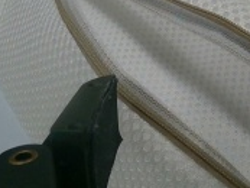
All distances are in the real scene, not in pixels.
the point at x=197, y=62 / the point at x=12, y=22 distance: 10 centimeters
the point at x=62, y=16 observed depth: 15 centimeters
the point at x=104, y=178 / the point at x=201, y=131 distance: 8 centimeters
